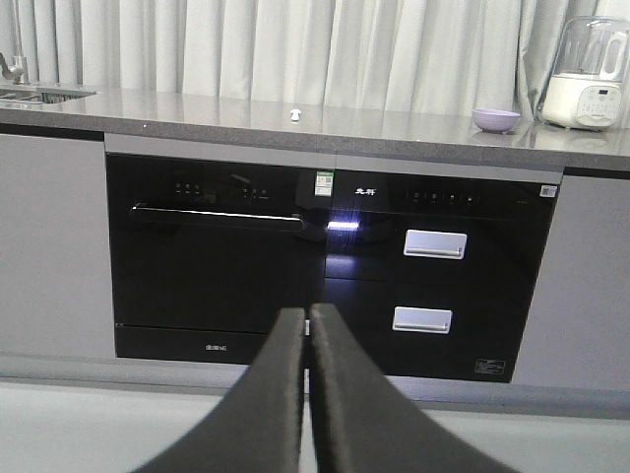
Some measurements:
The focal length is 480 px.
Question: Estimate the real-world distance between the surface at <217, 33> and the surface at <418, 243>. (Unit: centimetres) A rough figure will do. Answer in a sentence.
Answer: A string stretched from the surface at <217, 33> to the surface at <418, 243> would measure 104 cm.

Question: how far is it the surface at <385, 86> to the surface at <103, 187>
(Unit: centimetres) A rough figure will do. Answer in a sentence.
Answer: The surface at <103, 187> lies at a distance from the surface at <385, 86> of about 100 cm.

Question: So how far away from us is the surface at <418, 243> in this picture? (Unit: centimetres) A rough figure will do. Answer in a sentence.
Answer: Looking through the camera, the surface at <418, 243> is about 127 cm away.

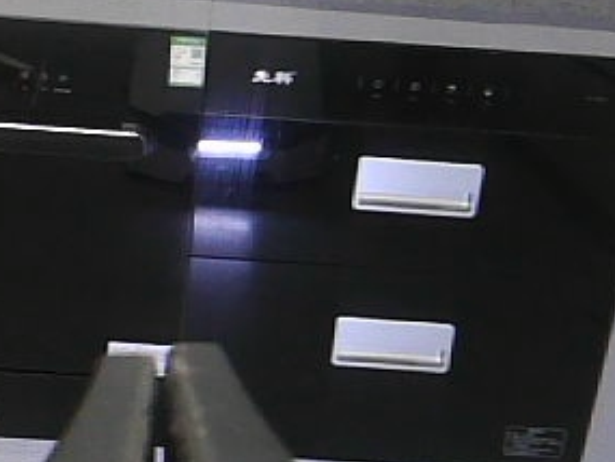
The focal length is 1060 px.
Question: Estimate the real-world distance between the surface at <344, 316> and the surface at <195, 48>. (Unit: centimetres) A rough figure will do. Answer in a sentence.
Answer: A string stretched from the surface at <344, 316> to the surface at <195, 48> would measure 43 cm.

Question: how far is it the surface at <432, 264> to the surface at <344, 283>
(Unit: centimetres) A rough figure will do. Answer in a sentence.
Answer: The surface at <344, 283> lies at a distance from the surface at <432, 264> of about 12 cm.

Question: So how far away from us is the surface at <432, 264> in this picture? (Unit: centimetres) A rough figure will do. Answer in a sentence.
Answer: Looking through the camera, the surface at <432, 264> is about 150 cm away.

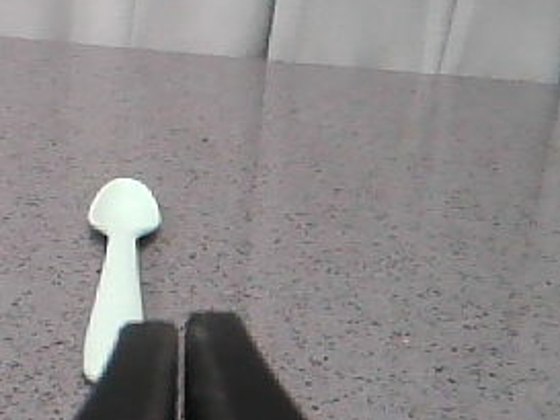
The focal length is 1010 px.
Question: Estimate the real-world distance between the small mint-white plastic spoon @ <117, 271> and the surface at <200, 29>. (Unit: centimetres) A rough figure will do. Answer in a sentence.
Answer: A string stretched from the small mint-white plastic spoon @ <117, 271> to the surface at <200, 29> would measure 40 cm.

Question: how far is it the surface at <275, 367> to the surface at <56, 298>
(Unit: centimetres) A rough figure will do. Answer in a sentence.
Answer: The surface at <56, 298> lies at a distance from the surface at <275, 367> of about 9 cm.

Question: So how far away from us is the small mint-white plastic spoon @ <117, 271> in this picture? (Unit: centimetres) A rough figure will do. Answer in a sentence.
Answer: Looking through the camera, the small mint-white plastic spoon @ <117, 271> is about 41 cm away.

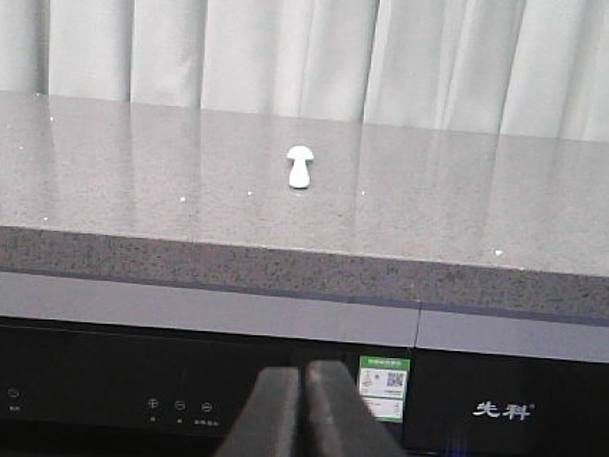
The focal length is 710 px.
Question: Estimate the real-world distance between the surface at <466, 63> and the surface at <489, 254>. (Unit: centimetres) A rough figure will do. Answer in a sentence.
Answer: A string stretched from the surface at <466, 63> to the surface at <489, 254> would measure 63 cm.

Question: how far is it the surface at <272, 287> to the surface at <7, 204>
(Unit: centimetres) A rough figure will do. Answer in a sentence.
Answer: The surface at <7, 204> lies at a distance from the surface at <272, 287> of about 25 cm.

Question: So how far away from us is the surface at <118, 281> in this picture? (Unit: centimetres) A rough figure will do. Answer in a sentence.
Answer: Looking through the camera, the surface at <118, 281> is about 61 cm away.

